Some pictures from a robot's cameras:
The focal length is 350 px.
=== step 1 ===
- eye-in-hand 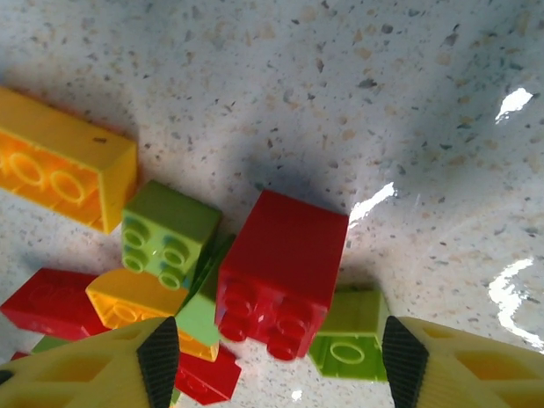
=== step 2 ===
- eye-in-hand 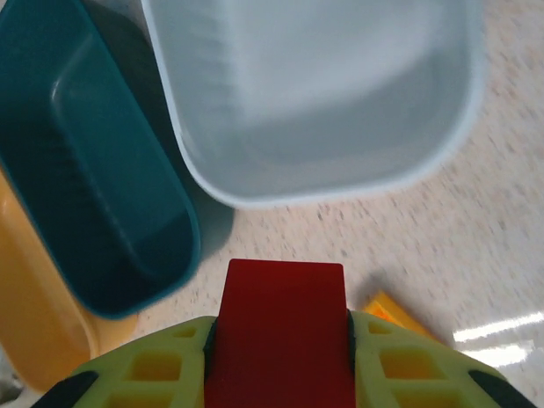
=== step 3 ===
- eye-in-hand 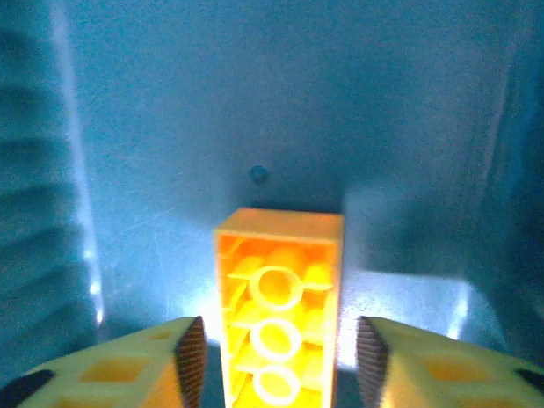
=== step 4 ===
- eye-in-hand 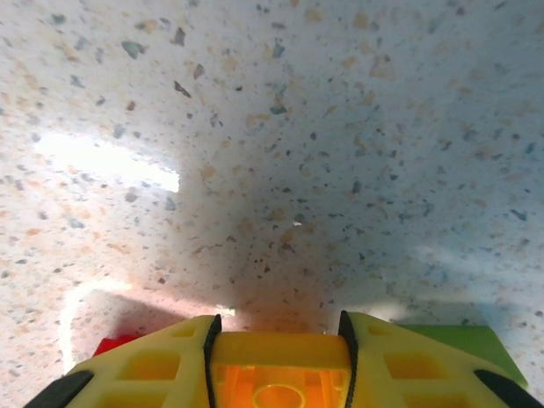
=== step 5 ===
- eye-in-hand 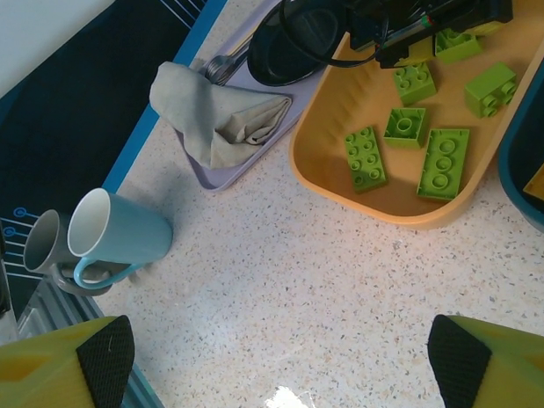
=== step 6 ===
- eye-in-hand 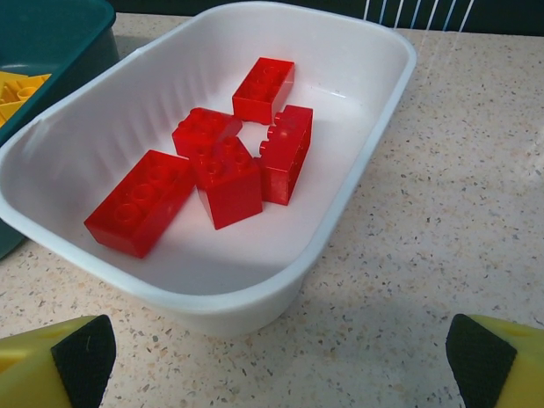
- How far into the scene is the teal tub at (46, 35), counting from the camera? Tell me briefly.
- Approximately 30.7 cm.
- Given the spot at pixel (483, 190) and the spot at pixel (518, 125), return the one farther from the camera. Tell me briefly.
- The spot at pixel (518, 125) is deeper.
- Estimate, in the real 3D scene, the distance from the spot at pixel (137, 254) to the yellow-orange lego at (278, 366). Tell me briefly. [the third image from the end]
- Estimated: 4.8 cm.
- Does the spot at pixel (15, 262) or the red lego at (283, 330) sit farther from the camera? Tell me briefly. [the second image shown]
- The spot at pixel (15, 262) is further.
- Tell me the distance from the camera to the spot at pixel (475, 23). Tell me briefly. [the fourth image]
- Close to 6.5 cm.
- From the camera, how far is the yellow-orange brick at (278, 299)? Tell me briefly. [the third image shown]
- Estimated at 9.1 cm.
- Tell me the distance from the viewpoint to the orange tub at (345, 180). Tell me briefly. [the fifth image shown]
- Estimated at 34.6 cm.
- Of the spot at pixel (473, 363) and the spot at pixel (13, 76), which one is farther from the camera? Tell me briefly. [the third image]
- My answer is the spot at pixel (13, 76).
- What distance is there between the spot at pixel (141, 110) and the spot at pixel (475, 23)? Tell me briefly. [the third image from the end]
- Close to 7.0 cm.
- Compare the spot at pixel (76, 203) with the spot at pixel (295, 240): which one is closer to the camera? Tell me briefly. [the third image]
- The spot at pixel (295, 240) is in front.
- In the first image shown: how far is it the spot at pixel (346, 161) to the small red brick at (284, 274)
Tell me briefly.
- Estimated: 3.9 cm.
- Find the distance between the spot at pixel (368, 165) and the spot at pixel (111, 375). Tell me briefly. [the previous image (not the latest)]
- Around 28.8 cm, point to point.
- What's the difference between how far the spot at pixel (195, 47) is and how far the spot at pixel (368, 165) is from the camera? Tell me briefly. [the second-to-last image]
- The spot at pixel (195, 47) is 28.7 cm farther back.
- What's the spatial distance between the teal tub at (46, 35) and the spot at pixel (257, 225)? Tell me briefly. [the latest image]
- It's about 27.1 cm.
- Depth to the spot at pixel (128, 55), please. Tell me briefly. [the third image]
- The spot at pixel (128, 55) sits about 10.5 cm away.
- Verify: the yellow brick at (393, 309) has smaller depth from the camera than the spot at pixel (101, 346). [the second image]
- Yes
